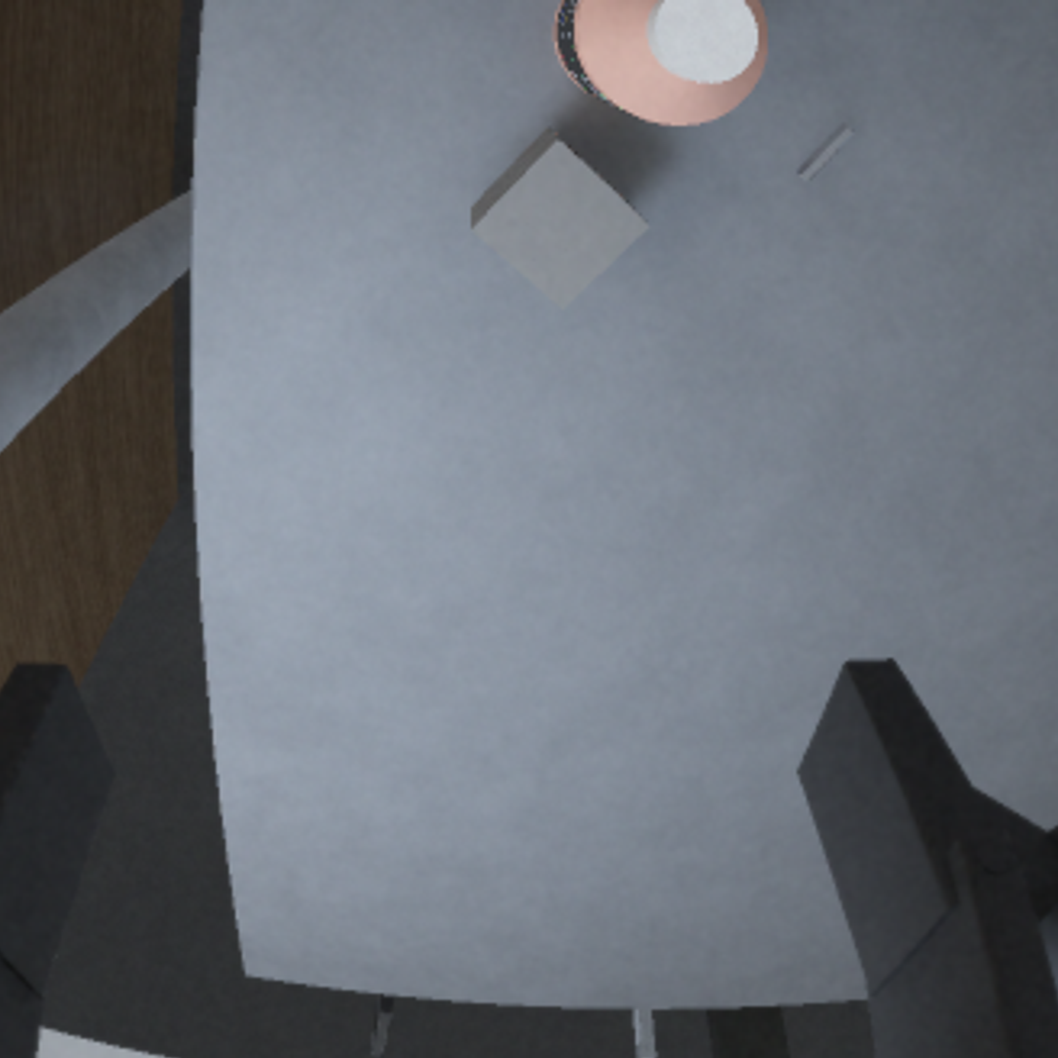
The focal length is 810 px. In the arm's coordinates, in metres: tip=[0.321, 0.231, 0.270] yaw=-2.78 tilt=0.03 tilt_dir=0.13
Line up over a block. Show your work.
Block: pixel (556, 220)
Where the gripper would land: (473, 208)
Gap right in the image ≈ 0.033 m
Gap up in the image ≈ 0.005 m
Image right, in the arm's axes = (cos(yaw), sin(yaw)) = (cos(-2.78), sin(-2.78)) = (-0.935, -0.354)
Image up, in the arm's axes = (-sin(yaw), cos(yaw)) = (0.354, -0.935)
Move = gap right × image right + gap up × image up = 0.033 × (-0.935, -0.354) + 0.005 × (0.354, -0.935) = (-0.029, -0.016) m
New position = tip + move = (0.321, 0.231) + (-0.029, -0.016) = (0.292, 0.215) m
Length of the move = √((-0.029)² + (-0.016)²) = 0.033 m
Lined up before the move (within 0.02 m)? 0.033 ≥ 0.02, so no
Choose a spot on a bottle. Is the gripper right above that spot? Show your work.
Bottle: pixel (678, 40)
Where the gripper would land: (473, 208)
Gap right in the image ≈ 0.058 m
Gap up in the image ≈ 0.079 m
Image right, in the arm's axes = (cos(yaw), sin(yaw)) = (cos(-2.78), sin(-2.78)) = (-0.935, -0.354)
Image up, in the arm's axes = (-sin(yaw), cos(yaw)) = (0.354, -0.935)
Move = gap right × image right + gap up × image up = 0.058 × (-0.935, -0.354) + 0.079 × (0.354, -0.935) = (-0.026, -0.094) m
New position = tip + move = (0.321, 0.231) + (-0.026, -0.094) = (0.295, 0.137) m
Length of the move = √((-0.026)² + (-0.094)²) = 0.098 m
Lined up (within 0.02 m)? 0.098 ≥ 0.02, so no
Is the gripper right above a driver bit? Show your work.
Driver bit: pixel (824, 153)
Where the gripper would land: (473, 208)
Gap right in the image ≈ 0.159 m
Gap up in the image ≈ 0.039 m
Image right, in the arm's axes = (cos(yaw), sin(yaw)) = (cos(-2.78), sin(-2.78)) = (-0.935, -0.354)
Image up, in the arm's axes = (-sin(yaw), cos(yaw)) = (0.354, -0.935)
Move = gap right × image right + gap up × image up = 0.159 × (-0.935, -0.354) + 0.039 × (0.354, -0.935) = (-0.135, -0.093) m
New position = tip + move = (0.321, 0.231) + (-0.135, -0.093) = (0.186, 0.138) m
Length of the move = √((-0.135)² + (-0.093)²) = 0.164 m
Lined up (within 0.02 m)? 0.164 ≥ 0.02, so no
